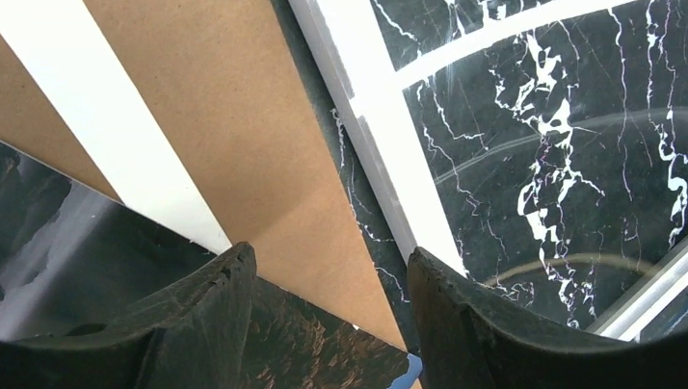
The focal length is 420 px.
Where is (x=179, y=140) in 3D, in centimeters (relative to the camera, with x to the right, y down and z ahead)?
(-6.2, -2.0, 15.5)

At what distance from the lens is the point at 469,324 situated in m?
0.080

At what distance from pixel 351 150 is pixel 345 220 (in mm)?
34

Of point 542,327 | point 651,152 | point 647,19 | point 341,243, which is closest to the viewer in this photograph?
point 542,327

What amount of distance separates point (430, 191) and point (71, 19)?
0.150 metres

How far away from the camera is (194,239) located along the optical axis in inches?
6.64

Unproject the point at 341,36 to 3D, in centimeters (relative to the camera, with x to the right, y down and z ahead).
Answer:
(-0.1, -5.7, 14.9)

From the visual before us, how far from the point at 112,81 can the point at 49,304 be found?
0.086m

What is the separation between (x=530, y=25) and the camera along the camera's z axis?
0.222m

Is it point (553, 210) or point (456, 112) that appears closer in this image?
point (456, 112)

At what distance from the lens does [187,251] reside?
169 millimetres

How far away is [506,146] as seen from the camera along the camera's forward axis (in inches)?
9.49

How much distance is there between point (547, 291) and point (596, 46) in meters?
0.170

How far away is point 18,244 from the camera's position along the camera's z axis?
0.140 metres

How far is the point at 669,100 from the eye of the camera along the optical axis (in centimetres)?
30.5

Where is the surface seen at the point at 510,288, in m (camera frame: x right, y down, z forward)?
(0.114, 0.064, 0.285)

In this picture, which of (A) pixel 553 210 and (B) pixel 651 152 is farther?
(B) pixel 651 152

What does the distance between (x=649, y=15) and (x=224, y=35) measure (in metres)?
0.268

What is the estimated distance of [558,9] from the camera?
8.96 inches

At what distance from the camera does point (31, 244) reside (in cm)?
14.2

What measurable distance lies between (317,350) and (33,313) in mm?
127

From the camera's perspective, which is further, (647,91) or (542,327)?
(647,91)

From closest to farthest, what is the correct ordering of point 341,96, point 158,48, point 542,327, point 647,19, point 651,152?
point 542,327
point 158,48
point 341,96
point 647,19
point 651,152
